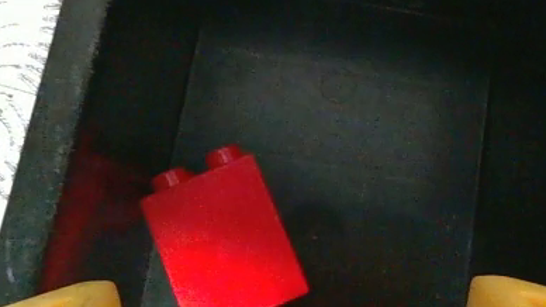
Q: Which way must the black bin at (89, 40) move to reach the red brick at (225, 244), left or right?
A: right
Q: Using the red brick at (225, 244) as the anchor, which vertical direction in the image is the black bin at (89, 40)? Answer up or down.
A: up
